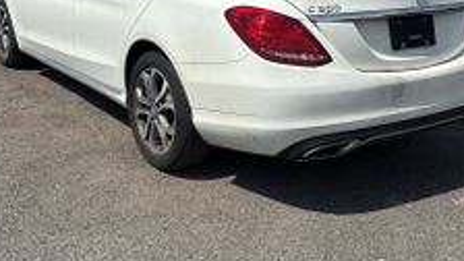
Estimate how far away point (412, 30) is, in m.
2.912
